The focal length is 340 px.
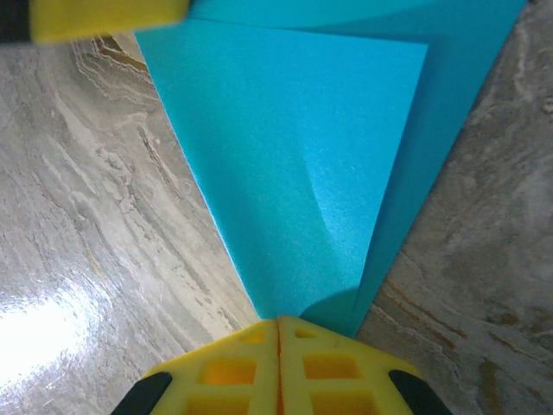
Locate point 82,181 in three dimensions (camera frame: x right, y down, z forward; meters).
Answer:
(-0.072, -0.010, 0.124)

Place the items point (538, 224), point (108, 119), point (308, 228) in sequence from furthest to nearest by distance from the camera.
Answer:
point (108, 119) > point (308, 228) > point (538, 224)

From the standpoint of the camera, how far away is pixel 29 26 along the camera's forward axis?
6.1 cm

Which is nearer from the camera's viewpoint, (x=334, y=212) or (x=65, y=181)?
(x=334, y=212)

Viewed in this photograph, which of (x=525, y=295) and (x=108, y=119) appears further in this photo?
(x=108, y=119)

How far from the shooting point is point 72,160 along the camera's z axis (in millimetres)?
124

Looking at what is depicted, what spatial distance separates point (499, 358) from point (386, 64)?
0.066 m

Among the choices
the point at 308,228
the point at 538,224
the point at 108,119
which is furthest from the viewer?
the point at 108,119

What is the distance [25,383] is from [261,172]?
190mm

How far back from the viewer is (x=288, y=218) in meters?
0.086

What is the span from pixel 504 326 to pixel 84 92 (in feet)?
0.450

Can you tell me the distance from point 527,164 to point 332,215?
39 mm

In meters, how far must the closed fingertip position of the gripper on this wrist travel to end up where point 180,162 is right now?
0.058

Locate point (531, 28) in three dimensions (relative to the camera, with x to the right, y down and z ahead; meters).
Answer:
(0.044, -0.031, 0.058)

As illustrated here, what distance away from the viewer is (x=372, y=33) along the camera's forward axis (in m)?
0.068

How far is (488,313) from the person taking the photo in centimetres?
7.0

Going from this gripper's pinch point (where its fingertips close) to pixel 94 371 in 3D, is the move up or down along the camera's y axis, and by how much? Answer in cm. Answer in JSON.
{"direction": "down", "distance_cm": 3.5}

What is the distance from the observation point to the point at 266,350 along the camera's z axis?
7.2 cm

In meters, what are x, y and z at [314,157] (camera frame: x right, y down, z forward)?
(0.009, -0.012, 0.079)

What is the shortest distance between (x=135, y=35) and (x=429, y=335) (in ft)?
0.368

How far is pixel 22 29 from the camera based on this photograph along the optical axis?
60mm

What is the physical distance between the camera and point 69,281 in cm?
14.0

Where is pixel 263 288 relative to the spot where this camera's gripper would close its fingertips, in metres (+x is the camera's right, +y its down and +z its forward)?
(-0.005, -0.013, 0.000)

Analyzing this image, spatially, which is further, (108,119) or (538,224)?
(108,119)

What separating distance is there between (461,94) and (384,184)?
22 millimetres

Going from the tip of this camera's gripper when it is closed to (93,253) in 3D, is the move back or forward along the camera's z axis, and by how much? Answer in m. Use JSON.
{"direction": "forward", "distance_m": 0.035}

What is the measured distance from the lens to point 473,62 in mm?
62
